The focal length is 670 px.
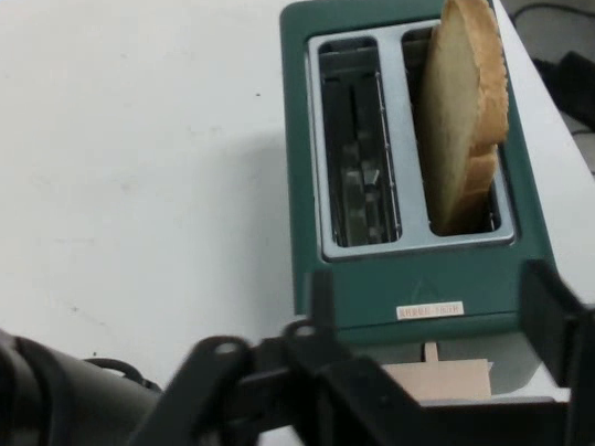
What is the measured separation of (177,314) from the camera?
0.496 m

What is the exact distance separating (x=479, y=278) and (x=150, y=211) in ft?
1.016

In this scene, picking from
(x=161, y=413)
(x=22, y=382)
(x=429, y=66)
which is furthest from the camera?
(x=429, y=66)

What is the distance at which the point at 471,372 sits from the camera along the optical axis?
0.309 metres

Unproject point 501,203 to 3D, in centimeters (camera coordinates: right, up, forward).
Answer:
(9.9, 0.9, 32.3)

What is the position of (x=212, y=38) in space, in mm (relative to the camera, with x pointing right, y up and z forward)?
(-77, 169, 612)

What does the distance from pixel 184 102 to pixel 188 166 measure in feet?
0.217

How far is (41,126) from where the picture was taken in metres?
0.595

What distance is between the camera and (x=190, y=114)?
0.578m

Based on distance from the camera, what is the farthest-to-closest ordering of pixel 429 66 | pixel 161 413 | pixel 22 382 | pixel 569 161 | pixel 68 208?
pixel 68 208 → pixel 569 161 → pixel 429 66 → pixel 22 382 → pixel 161 413

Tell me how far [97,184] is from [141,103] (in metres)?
0.085

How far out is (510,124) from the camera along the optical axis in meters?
0.347

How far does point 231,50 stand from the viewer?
603 millimetres

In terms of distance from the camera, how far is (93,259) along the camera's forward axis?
527mm

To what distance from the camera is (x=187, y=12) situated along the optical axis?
0.629 meters

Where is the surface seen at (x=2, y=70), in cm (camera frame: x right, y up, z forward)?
(-27.2, 14.2, 63.0)

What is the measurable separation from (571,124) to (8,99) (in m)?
0.919

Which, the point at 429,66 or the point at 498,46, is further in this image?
the point at 429,66

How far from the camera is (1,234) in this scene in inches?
21.67

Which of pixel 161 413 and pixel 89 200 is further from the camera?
pixel 89 200

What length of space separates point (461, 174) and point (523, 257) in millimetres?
50

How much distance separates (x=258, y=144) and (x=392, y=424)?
464 millimetres

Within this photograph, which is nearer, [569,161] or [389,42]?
[389,42]
